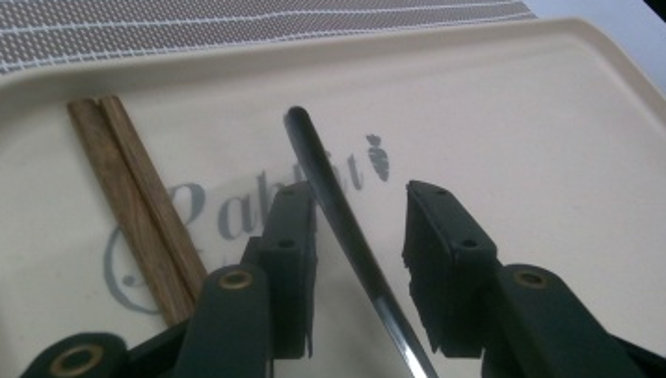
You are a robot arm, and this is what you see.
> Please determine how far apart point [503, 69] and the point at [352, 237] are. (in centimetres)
18.2
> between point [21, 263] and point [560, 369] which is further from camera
point [21, 263]
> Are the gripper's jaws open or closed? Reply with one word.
Open
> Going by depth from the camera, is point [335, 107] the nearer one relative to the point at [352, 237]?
Nope.
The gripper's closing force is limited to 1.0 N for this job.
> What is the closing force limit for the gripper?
1.0 N
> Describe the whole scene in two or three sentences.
A dark two-fingered gripper reaches over a cream tray printed with grey lettering and a small carrot-like picture. A slim, shiny metal utensil handle lies between the fingers, and a pair of brown wooden sticks rests to the left. A woven grey and white striped mat is visible behind the tray.
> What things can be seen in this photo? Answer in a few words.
Gripper fingers, tray, wooden sticks, metal utensil handle, woven mat
